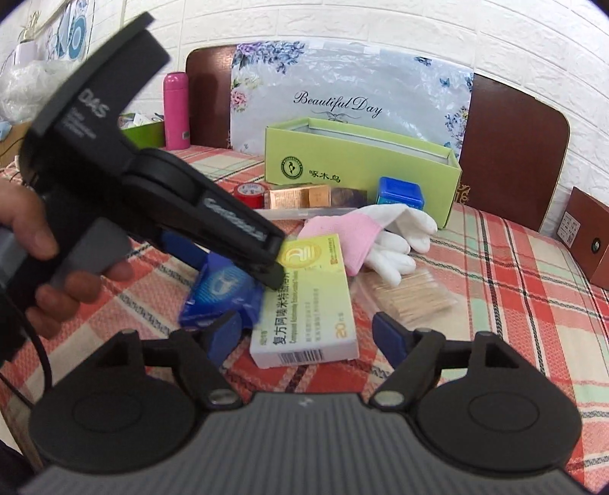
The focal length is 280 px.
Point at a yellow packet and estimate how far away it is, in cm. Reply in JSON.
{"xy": [308, 301], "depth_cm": 18.2}
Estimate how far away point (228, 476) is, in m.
0.034
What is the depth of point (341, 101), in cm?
46.6
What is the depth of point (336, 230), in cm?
25.1
